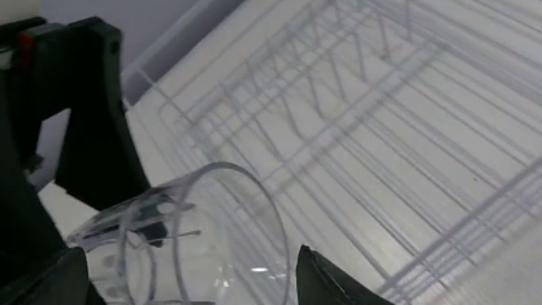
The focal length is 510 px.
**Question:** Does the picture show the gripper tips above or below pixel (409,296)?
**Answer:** Above.

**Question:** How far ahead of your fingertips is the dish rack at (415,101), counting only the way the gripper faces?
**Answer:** 32.2 centimeters.

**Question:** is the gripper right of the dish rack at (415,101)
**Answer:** No.

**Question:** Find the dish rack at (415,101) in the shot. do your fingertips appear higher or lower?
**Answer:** Lower.

